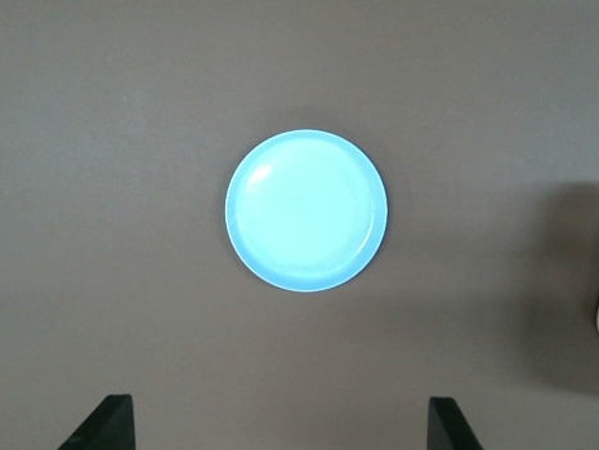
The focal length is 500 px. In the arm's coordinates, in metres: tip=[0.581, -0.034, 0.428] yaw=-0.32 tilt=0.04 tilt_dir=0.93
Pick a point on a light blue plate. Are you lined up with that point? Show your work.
Light blue plate: pixel (305, 204)
Going straight down, the gripper lands at: (300, 269)
Offset right in the image ~ 0.008 m
Offset up in the image ~ 0.077 m
Image right, in the arm's axes = (cos(yaw), sin(yaw)) = (cos(-0.32), sin(-0.32)) = (0.949, -0.315)
Image up, in the arm's axes = (-sin(yaw), cos(yaw)) = (0.315, 0.949)
Move = offset right * image right + offset up * image up = 0.008 * (0.949, -0.315) + 0.077 * (0.315, 0.949) = (0.032, 0.071) m
Target = tip + move = (0.581, -0.034) + (0.032, 0.071) = (0.613, 0.037) m
Distance to move = sqrt(0.032**2 + 0.071**2) = 0.078 m
Lined up (within 0.02 m)? 0.078 >= 0.02, so no
